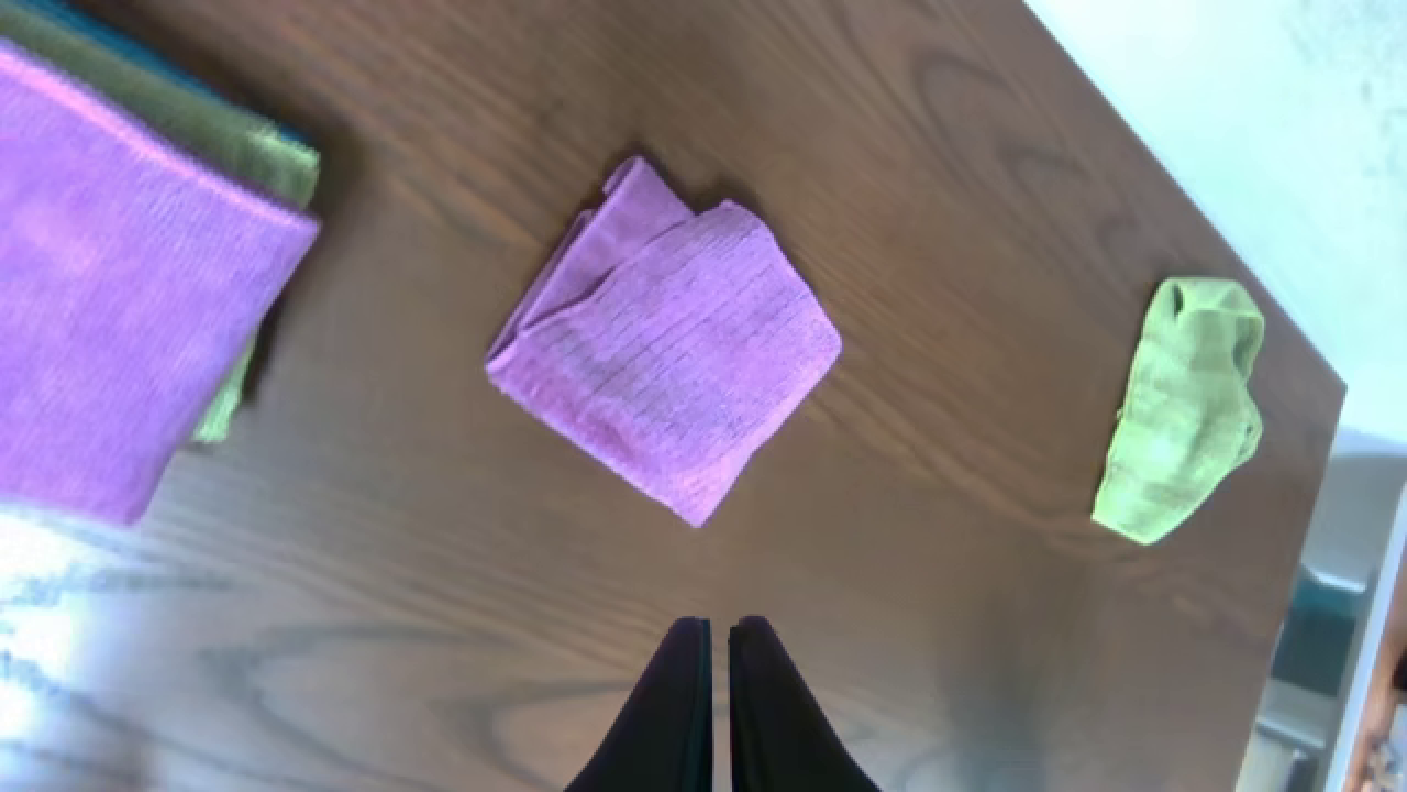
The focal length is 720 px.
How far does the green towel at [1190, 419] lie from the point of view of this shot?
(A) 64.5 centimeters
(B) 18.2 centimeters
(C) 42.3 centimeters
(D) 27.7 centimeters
A
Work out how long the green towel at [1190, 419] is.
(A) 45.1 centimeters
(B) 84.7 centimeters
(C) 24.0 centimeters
C
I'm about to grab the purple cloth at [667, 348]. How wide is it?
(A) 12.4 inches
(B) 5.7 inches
B
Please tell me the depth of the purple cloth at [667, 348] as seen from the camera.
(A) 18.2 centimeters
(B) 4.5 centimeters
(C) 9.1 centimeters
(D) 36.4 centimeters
D
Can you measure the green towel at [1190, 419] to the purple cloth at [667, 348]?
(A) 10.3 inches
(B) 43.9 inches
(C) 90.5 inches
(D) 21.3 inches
D
